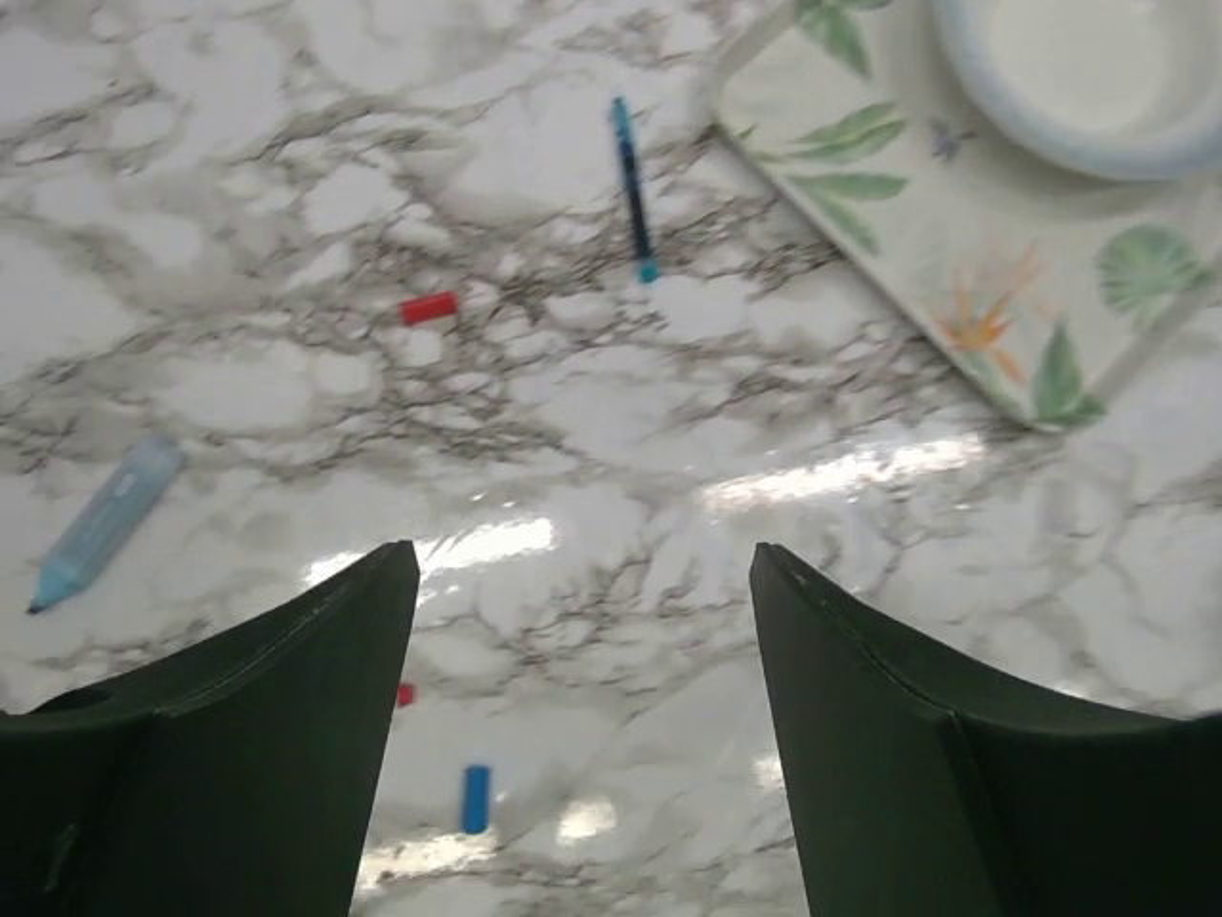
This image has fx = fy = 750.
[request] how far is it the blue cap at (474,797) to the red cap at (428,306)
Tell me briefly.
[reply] I'd say 10.1 inches.
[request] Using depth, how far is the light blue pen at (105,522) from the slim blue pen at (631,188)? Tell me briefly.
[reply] About 13.0 inches apart.
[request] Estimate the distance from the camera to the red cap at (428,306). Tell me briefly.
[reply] Looks like 16.1 inches.
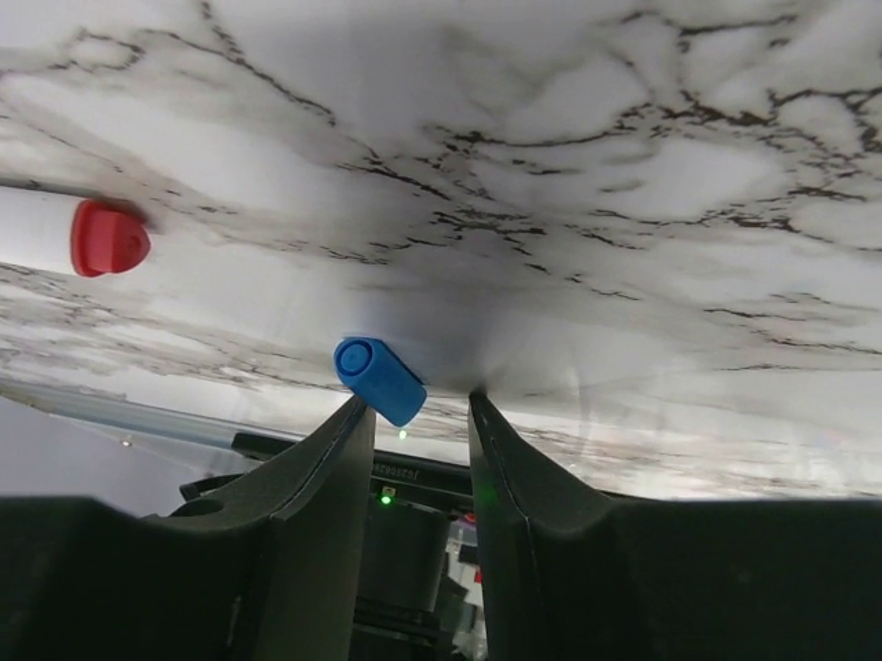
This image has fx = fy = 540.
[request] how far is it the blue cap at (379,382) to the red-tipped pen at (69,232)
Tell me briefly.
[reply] I'd say 2.6 inches.
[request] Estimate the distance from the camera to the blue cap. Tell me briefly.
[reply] Looks like 5.0 inches.
